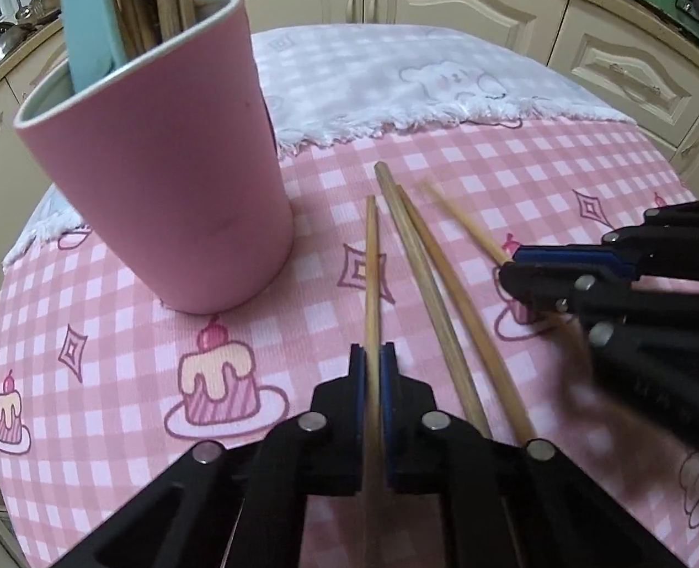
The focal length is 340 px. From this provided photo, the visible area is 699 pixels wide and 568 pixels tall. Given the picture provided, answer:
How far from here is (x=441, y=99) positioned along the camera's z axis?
20.1cm

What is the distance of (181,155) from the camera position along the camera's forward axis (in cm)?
7.5

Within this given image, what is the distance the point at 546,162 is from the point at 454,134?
63mm

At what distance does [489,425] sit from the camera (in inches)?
4.56

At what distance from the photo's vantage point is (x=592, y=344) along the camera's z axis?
7.2 cm

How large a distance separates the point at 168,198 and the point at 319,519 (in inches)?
4.65

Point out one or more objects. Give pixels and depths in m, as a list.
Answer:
- pink cup (162, 197): 0.082 m
- pink checked cloth (107, 357): 0.132 m
- cake drawing (522, 308): 0.138 m
- white fringed cloth (394, 76): 0.219 m

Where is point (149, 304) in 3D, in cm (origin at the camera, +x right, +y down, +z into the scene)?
(-9.8, 1.1, 14.5)

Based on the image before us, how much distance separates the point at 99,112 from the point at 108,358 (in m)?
0.12

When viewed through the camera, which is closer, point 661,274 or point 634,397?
point 634,397

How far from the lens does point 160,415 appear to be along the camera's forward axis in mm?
121

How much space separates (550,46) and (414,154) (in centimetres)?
60.7

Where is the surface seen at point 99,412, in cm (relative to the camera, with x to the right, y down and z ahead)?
(-11.8, 6.1, 12.0)

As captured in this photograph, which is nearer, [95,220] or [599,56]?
[95,220]

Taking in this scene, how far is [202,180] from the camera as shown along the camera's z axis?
0.284ft

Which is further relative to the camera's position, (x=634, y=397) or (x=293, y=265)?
(x=293, y=265)

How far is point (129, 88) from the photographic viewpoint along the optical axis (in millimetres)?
52

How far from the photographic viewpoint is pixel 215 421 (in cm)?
12.1
